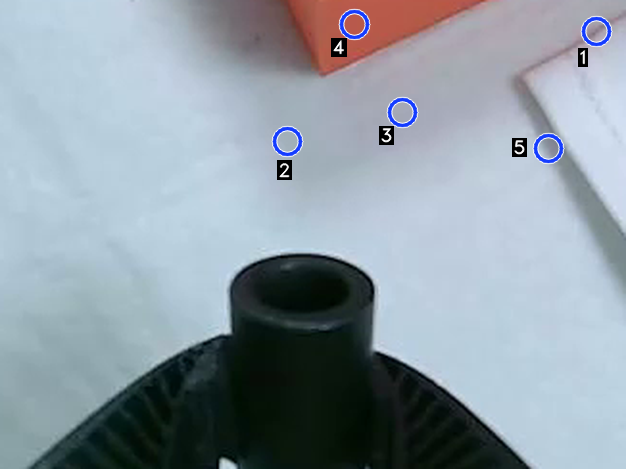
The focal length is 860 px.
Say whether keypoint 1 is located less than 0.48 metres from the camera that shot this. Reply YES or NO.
YES.

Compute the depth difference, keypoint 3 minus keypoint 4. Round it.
In this image, keypoint 3 is behind keypoint 4 by roughly 0.03 metres.

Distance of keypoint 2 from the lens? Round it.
Keypoint 2 lies at roughly 0.19 metres from the camera.

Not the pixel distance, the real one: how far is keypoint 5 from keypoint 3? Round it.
The straight-line distance between keypoint 5 and keypoint 3 is 0.03 metres.

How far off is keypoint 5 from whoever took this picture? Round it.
Keypoint 5 sits 0.19 metres from the camera.

